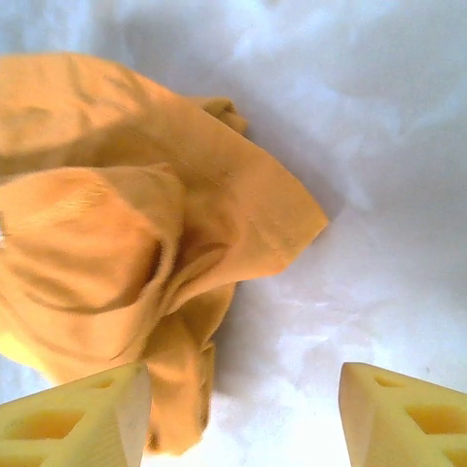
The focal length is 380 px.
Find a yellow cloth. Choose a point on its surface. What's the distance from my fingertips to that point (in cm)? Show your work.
Where the fingertips would meet: at (245, 382), depth ≈ 9.3 cm
Yellow cloth: at (135, 203), depth ≈ 12.7 cm
Forward = object depth - fingertip depth = 12.7 - 9.3 = 3.4 cm
Right of the fingertips ≈ -3.6 cm
Down from the fingertips ≈ -4.7 cm
Distance = √(forward² + right² + down²) = √(3.4² + (-3.6)² + (-4.7)²) = 6.8 cm
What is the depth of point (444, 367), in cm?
11.5
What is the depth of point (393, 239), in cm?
12.4
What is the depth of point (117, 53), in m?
0.220
